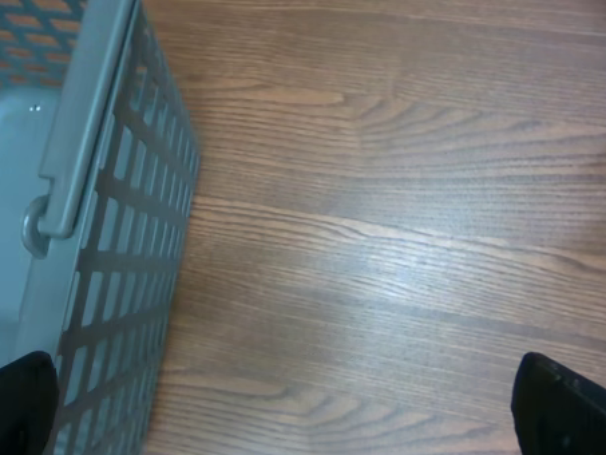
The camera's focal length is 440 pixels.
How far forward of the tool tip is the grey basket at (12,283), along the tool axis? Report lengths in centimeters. about 28.4 cm
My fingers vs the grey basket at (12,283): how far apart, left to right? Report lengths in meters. left 0.261 m
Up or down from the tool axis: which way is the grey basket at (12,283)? down
